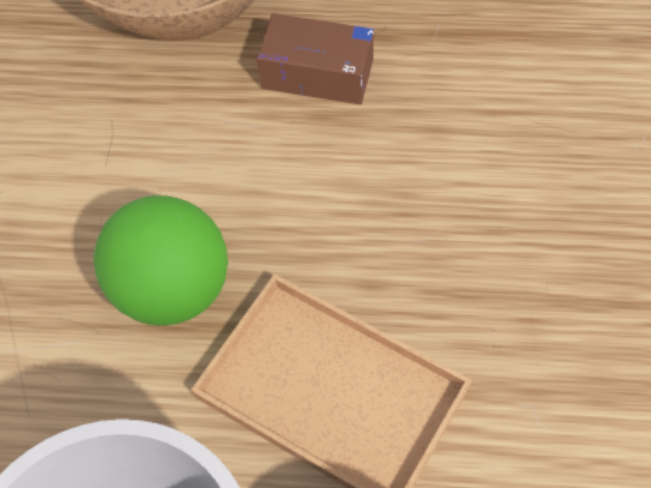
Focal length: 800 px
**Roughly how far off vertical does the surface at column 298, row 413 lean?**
90 degrees

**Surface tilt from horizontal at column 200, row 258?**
53 degrees

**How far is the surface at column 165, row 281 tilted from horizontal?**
49 degrees

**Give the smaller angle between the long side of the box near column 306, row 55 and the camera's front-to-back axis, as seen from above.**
72 degrees

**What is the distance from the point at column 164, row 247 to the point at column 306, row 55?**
134 mm

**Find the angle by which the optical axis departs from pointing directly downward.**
30 degrees

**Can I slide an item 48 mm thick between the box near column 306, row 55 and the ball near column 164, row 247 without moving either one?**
Yes

